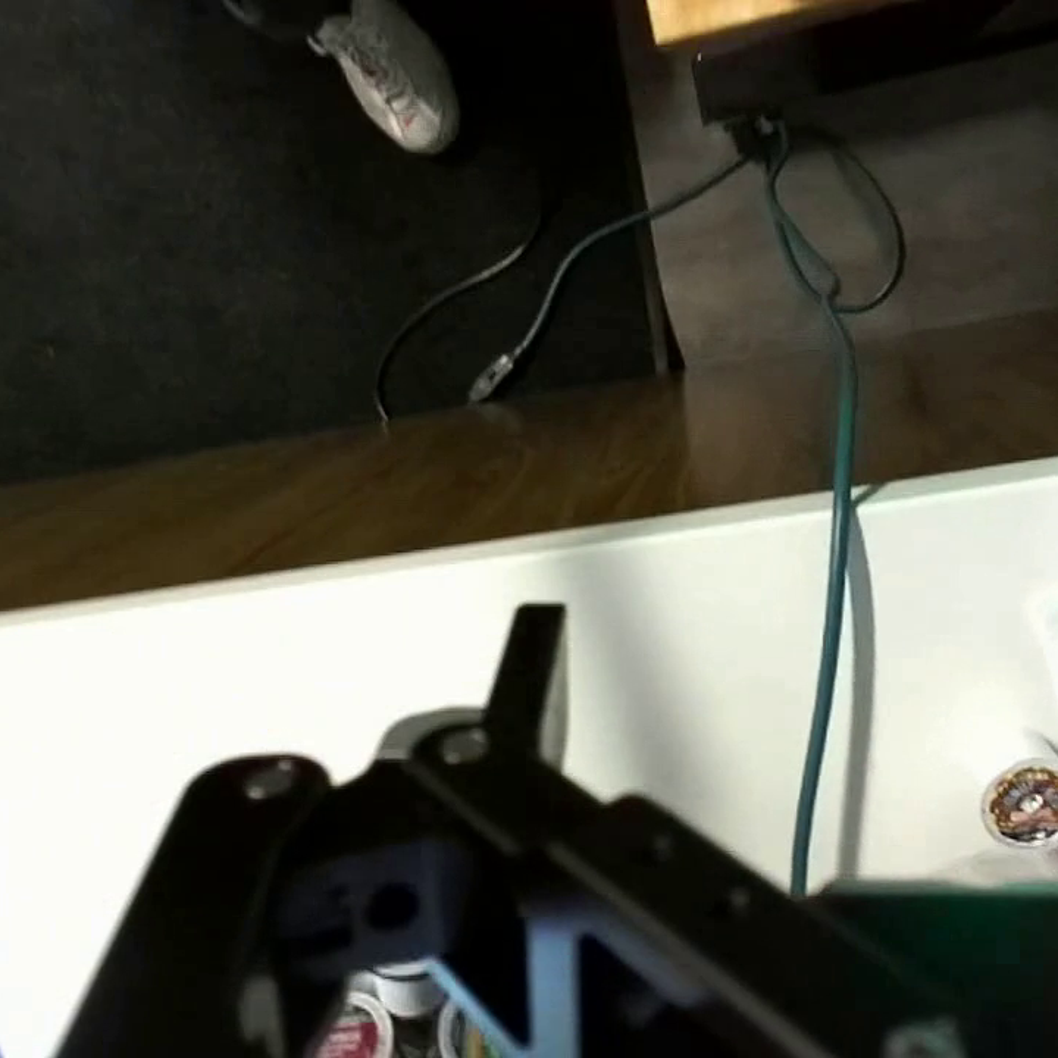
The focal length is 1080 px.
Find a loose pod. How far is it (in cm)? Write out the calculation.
Position in the image: (1033, 801)
Opposite edges: (1018, 848), (1054, 753)
Apparent size = sqrt((1054 - 1018)**2 + (848 - 753)**2) = 102 px
Real size ~ 4.9 cm
Depth = focal length * real size / apparent size = 1080 * 4.9 / 102 = 51.9 cm
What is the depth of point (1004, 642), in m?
0.522
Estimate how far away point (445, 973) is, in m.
0.114
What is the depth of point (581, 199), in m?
1.302
